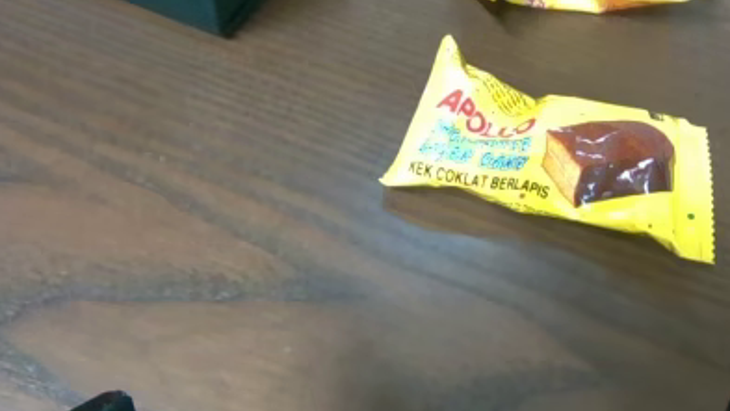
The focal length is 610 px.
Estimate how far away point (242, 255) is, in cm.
19.0
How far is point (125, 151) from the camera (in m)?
0.201
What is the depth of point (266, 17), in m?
0.237
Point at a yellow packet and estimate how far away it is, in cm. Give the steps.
Location: (602, 164)
Edges: (417, 110), (709, 181)
Apparent size = sqrt((709 - 417)^2 + (181 - 110)^2) = 301 px
True size ≈ 10.2 cm
Depth = focal length * true size / apparent size = 610 * 10.2 / 301 = 20.7 cm
